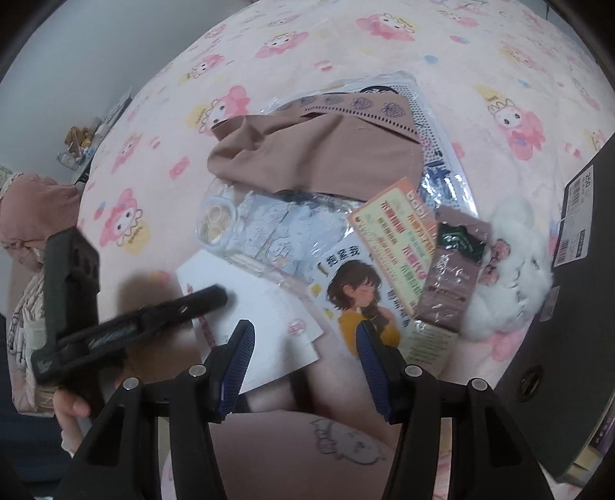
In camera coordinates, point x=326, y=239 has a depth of 158 millimeters.
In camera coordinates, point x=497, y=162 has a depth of 139 millimeters.
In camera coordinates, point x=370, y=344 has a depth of 93 millimeters.
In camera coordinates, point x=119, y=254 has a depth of 223 millimeters.
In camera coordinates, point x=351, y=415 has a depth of 140 millimeters.
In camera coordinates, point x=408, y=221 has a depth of 145 millimeters.
